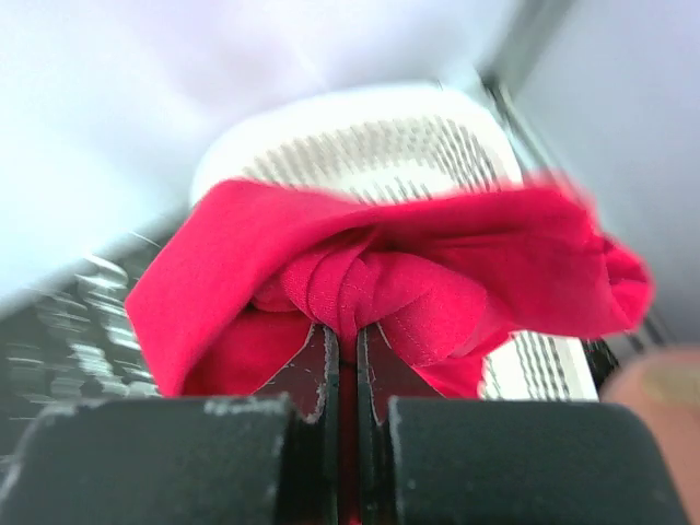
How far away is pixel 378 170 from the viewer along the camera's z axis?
39.5 cm

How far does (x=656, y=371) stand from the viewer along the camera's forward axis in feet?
1.179

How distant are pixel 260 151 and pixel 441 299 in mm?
234

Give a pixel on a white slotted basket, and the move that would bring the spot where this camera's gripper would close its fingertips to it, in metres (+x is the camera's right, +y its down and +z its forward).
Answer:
(372, 136), offset (0.017, -0.133, 0.223)

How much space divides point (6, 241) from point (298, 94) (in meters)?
0.239

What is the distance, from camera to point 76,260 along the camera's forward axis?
0.382m

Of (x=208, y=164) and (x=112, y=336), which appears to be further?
(x=112, y=336)

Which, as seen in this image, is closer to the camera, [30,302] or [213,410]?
[213,410]

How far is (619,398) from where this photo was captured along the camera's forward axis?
0.355m

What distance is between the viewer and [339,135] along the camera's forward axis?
358 millimetres

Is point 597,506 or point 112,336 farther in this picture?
point 112,336

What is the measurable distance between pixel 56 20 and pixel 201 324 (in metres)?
0.160

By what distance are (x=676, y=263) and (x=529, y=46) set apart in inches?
9.29

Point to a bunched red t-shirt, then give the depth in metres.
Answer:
(383, 279), 0.136 metres

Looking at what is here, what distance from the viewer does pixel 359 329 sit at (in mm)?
125

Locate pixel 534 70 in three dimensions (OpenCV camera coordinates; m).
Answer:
(0.174, -0.190, 0.410)

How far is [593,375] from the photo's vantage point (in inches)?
14.85

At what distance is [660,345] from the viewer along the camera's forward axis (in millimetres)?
387

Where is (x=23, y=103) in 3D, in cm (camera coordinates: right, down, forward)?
(-16.8, -8.3, 21.5)
